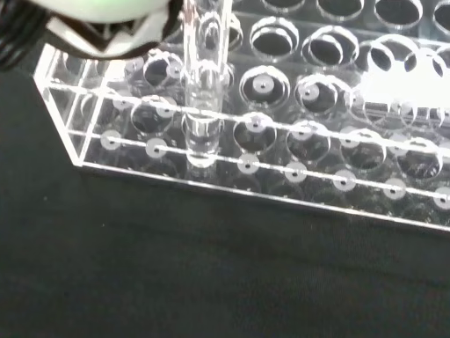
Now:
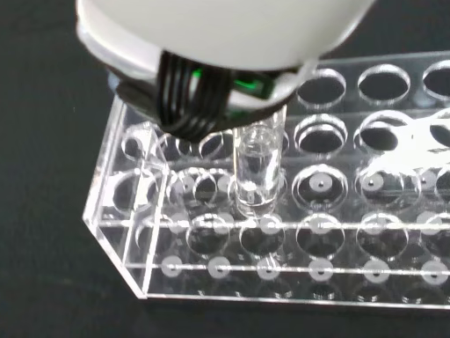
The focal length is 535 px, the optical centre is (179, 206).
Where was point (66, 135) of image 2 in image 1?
out of view
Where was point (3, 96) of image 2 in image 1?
out of view
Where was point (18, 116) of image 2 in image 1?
out of view
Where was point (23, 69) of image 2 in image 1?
out of view
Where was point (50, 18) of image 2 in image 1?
out of view
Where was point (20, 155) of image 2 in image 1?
out of view
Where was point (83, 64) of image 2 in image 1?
out of view
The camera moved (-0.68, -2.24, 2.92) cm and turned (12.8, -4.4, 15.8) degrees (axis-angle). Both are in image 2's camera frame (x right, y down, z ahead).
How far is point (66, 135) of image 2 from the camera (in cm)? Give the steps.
In image 1: out of view, so can't triangulate
Depth ≈ 34.2 cm
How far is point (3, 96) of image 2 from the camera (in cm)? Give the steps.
In image 1: out of view, so can't triangulate
Depth ≈ 37.5 cm
